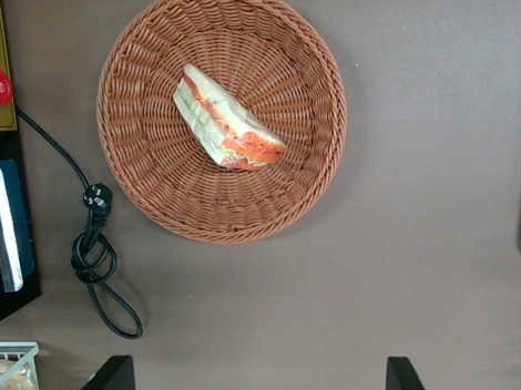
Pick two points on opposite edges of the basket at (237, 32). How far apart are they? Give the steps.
Physical size: about 28.8 cm
Edge pixels: (98, 113), (346, 113)
Apparent size = 346 - 98 = 248 px
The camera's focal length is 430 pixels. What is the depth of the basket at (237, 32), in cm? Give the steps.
Depth = focal length * physical size / apparent size = 430 * 28.8 / 248 = 49.9 cm
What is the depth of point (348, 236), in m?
0.584
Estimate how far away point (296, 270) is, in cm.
59.8
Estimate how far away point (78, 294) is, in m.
0.616
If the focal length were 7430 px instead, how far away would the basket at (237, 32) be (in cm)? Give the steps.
Depth = focal length * physical size / apparent size = 7430 * 28.8 / 248 = 862.8 cm
